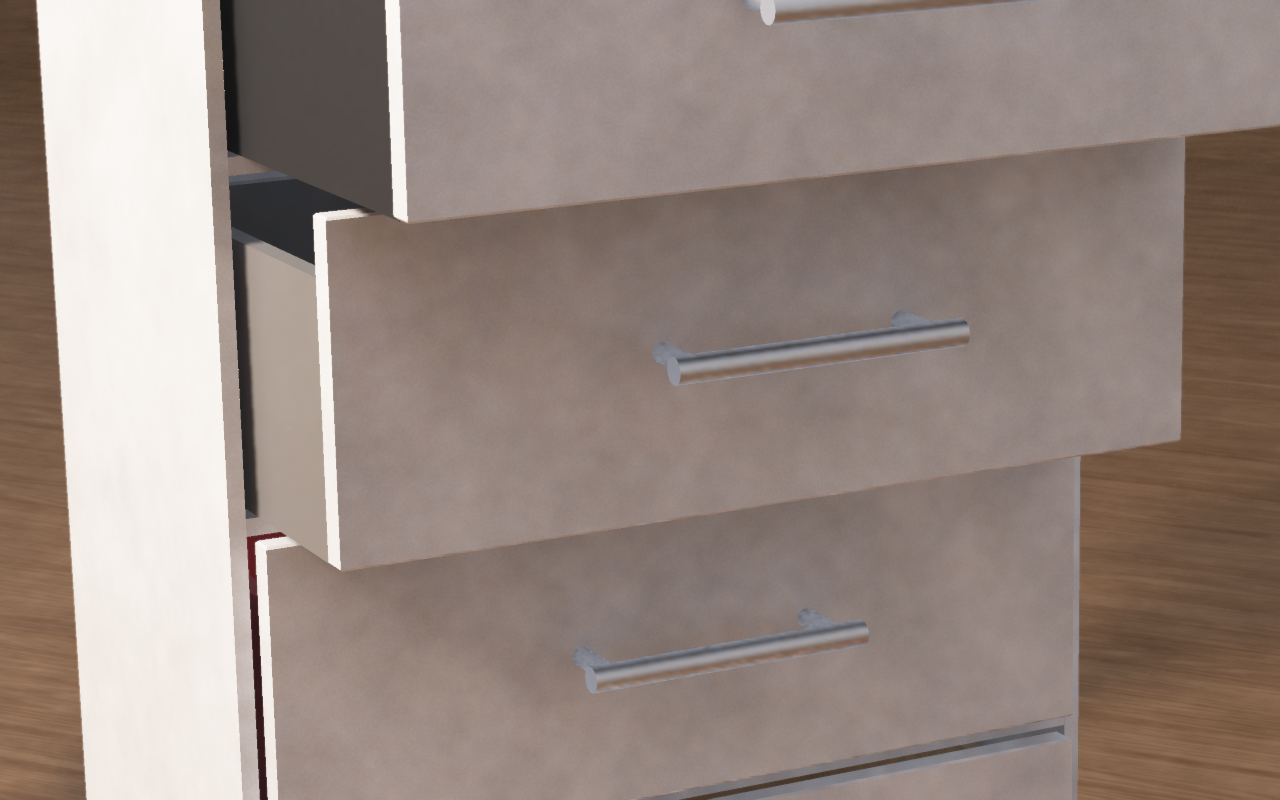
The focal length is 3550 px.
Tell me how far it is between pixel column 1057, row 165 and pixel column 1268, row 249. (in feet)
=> 8.7
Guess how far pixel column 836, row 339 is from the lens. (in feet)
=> 4.4
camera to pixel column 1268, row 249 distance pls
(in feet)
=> 13.2
